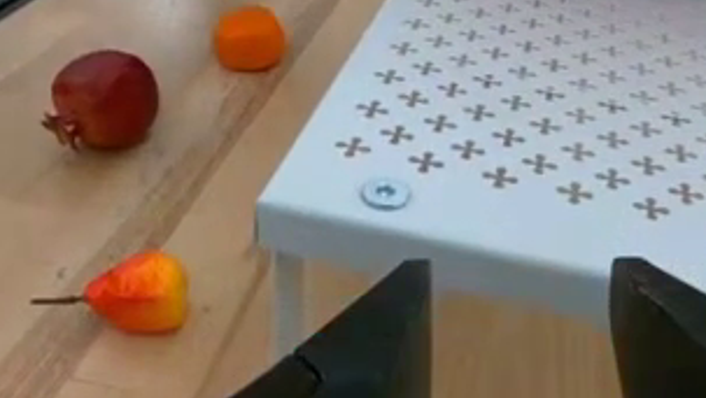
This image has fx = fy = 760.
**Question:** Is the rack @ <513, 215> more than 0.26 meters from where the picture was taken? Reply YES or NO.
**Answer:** NO

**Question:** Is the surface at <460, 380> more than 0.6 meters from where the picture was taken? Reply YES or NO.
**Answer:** NO

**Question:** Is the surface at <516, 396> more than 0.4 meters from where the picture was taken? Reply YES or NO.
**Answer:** NO

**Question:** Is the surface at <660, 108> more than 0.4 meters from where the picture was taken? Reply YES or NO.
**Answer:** NO

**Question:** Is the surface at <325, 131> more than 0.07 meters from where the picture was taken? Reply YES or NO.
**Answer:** YES

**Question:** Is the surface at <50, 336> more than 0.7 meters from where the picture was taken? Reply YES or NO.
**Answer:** NO

